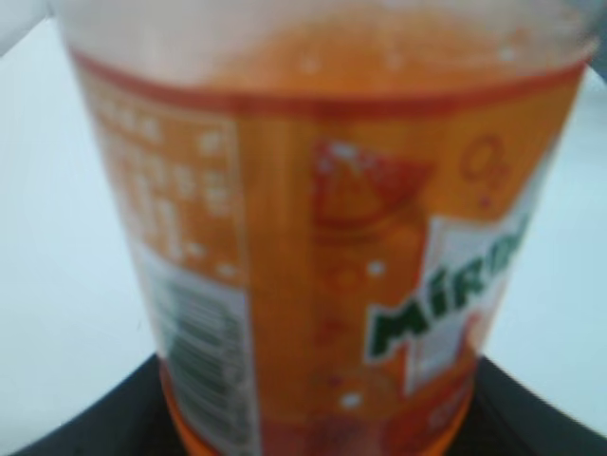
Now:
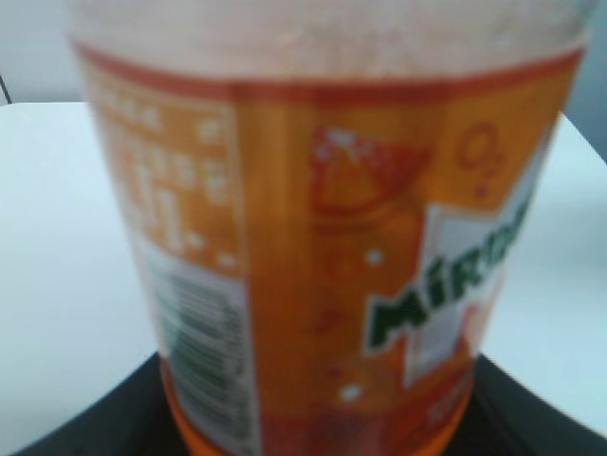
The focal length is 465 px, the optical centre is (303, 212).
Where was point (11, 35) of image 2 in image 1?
out of view
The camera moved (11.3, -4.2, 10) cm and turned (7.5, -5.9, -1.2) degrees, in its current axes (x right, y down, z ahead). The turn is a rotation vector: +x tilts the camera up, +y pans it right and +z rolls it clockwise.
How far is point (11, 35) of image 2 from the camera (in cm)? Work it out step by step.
Match in image 1: out of view, so can't triangulate
Estimated depth ≈ 53.0 cm
